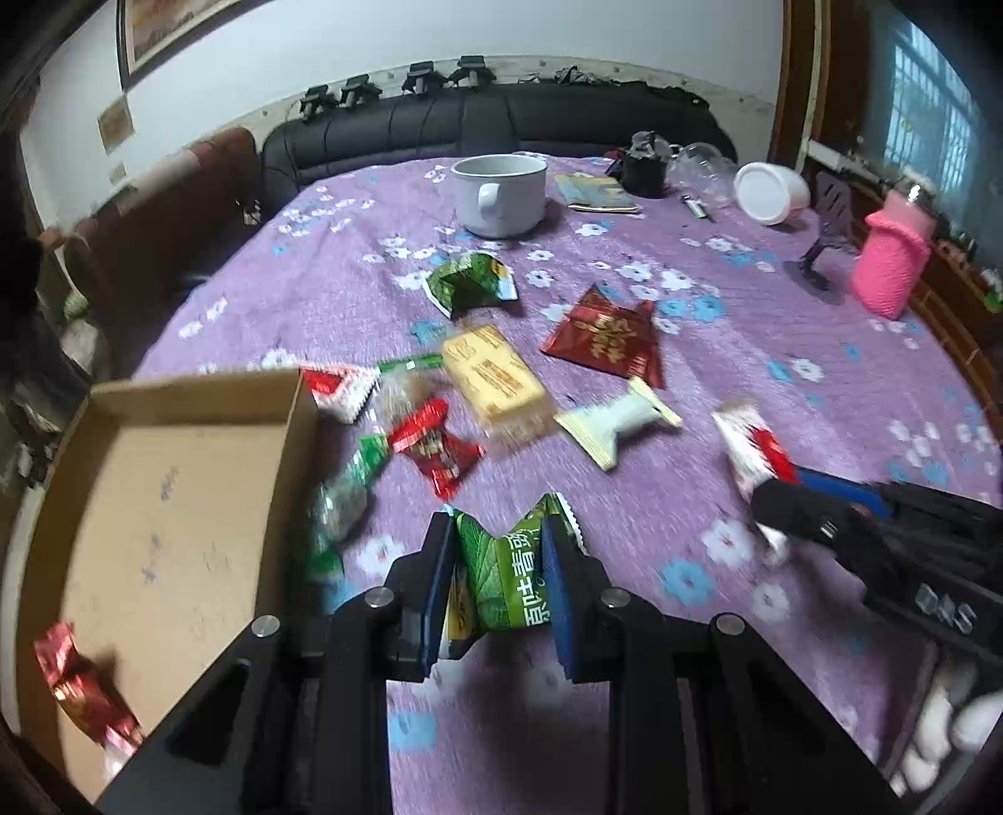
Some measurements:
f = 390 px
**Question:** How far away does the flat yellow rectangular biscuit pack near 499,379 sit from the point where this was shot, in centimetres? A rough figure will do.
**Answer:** 20 centimetres.

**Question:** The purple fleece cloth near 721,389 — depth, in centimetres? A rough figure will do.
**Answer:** 20 centimetres.

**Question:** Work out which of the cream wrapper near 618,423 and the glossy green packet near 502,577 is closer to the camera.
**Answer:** The glossy green packet.

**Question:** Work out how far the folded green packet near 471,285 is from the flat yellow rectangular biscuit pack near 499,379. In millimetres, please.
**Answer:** 74 millimetres.

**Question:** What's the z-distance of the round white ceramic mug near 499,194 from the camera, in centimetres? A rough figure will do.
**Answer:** 27 centimetres.

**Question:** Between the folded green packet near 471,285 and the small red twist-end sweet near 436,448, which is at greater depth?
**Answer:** The folded green packet.

